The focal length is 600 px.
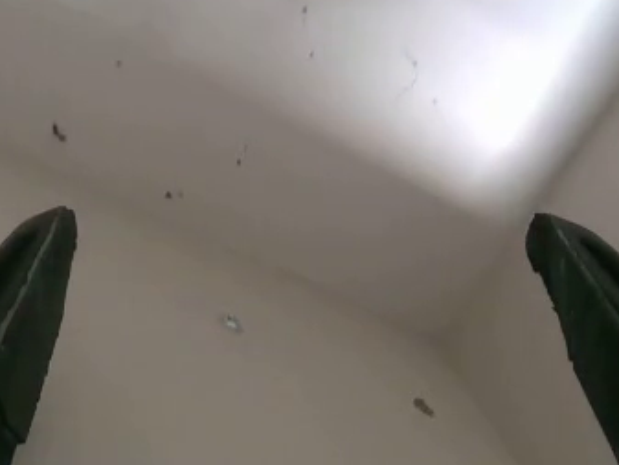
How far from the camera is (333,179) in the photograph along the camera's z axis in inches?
25.29

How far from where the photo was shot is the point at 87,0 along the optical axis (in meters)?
0.52

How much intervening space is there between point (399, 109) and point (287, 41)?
0.14m

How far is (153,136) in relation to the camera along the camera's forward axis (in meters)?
0.59

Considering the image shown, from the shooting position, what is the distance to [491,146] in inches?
26.06

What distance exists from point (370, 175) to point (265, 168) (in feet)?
0.37

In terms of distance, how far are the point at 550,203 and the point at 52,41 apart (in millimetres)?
545

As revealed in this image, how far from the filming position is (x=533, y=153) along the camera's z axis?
67.2cm

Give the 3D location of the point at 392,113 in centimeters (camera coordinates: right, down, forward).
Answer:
(8.2, -12.1, 62.3)

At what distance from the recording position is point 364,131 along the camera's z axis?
24.66 inches

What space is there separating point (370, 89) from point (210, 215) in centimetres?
20.9

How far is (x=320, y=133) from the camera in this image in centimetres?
61.9

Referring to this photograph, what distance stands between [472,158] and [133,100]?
1.181ft

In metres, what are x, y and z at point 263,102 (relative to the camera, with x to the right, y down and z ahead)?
(-0.046, -0.129, 0.596)

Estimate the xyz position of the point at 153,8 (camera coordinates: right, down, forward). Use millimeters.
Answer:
(-141, -202, 537)

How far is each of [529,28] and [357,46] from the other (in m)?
0.17

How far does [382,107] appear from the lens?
0.62m

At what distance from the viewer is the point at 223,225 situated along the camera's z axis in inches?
25.43

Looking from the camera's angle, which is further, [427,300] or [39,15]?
[427,300]
